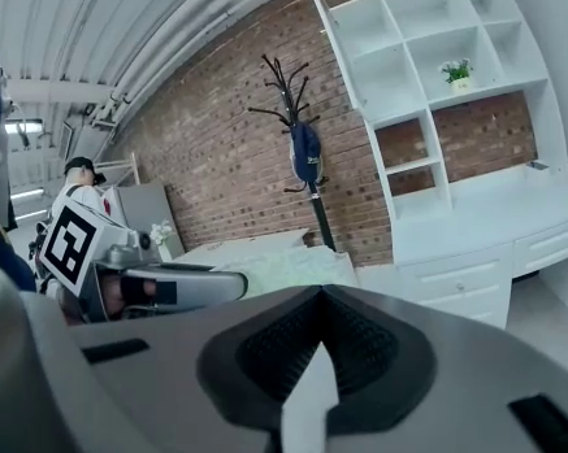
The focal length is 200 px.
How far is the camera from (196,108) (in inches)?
62.27

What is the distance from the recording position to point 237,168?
1.553 m

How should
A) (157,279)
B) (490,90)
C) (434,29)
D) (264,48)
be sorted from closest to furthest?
(157,279)
(490,90)
(434,29)
(264,48)

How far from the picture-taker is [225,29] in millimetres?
1208

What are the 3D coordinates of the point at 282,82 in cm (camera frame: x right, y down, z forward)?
(-3.4, -73.8, 85.6)

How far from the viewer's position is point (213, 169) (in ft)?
5.510

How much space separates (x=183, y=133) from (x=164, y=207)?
80.2cm

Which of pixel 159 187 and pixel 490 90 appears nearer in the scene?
pixel 490 90

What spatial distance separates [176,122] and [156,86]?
2.132 ft

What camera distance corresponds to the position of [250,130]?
54.69 inches

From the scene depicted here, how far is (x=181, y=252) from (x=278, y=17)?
95.34 inches

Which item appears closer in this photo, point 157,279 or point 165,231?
point 157,279

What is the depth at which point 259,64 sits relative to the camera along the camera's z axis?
1.179m

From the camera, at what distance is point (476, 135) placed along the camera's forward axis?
70.3 cm

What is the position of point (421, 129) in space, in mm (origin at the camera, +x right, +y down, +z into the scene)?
(778, -542, 851)

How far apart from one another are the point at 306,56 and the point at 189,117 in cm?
123.9

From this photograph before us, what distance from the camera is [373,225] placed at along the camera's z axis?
1.191 m

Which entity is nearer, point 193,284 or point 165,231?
point 193,284

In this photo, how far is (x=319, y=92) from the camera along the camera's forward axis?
106.4 cm

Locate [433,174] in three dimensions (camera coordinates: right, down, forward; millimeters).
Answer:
(800, -259, 839)

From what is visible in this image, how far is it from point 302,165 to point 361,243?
719mm

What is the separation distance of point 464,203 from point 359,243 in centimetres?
71.7

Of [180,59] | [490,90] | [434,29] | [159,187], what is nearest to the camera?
[490,90]
